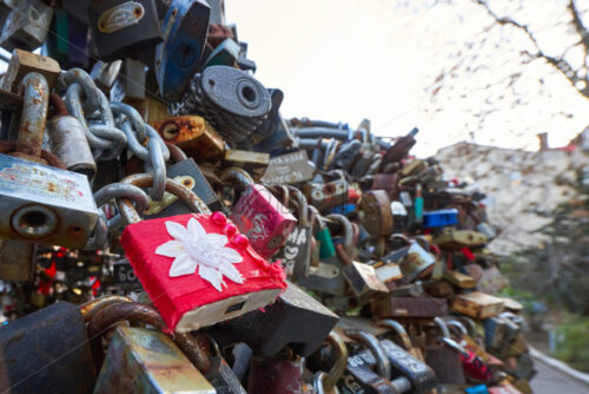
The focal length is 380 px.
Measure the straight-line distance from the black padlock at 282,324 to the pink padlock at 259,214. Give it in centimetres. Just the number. 7.0
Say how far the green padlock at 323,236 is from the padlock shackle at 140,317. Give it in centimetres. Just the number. 25.0
